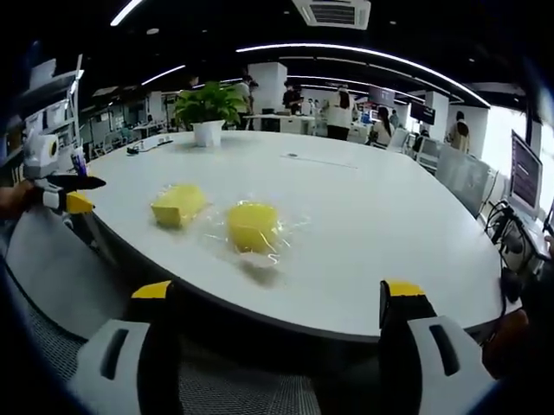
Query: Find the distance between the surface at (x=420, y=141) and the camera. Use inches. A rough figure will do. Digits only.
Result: 86
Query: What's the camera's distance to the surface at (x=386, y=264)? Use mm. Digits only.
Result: 226
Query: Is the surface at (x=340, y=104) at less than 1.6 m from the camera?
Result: no
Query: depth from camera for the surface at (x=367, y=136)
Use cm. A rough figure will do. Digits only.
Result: 283
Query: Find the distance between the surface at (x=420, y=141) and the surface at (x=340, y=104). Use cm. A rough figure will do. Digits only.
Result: 147
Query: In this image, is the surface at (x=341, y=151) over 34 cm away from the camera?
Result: yes
